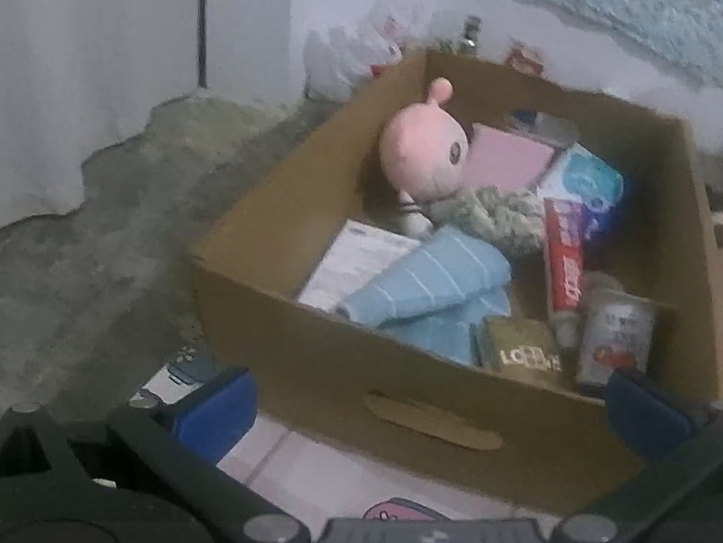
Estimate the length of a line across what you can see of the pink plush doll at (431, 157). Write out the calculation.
Physical size ≈ 8.1 cm
Edges: (383, 171), (468, 147)
Apparent size = √((468 - 383)² + (171 - 147)²) = 88 px
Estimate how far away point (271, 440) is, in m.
0.31
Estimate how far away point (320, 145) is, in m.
0.39
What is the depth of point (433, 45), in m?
1.63
